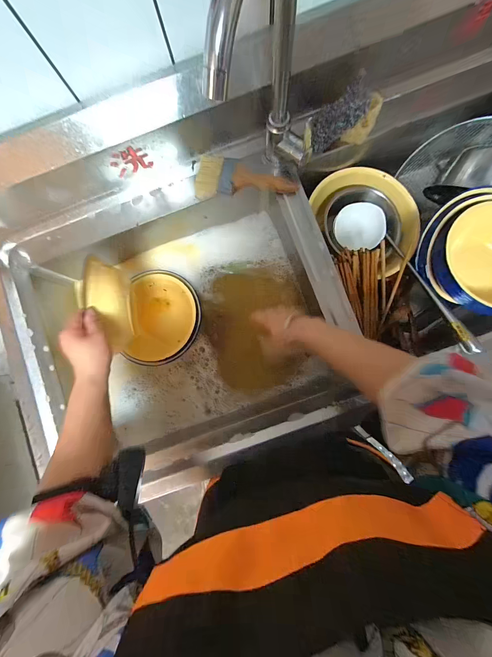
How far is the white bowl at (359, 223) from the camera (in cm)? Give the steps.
Opposite edges: (332, 227), (386, 227)
Actual size across the view ≈ 12.7 cm
Size in pixels = 386 - 332 = 54 px
Focal length ≈ 250 px
Distance = focal length × actual size / size in pixels = 250 × 12.7 / 54 = 58.8 cm
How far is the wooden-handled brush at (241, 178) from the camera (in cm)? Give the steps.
Opposite edges: (194, 191), (297, 184)
Actual size across the view ≈ 19.2 cm
Size in pixels = √((297 - 194)² + (191 - 184)²) = 103 px
Distance = focal length × actual size / size in pixels = 250 × 19.2 / 103 = 46.6 cm
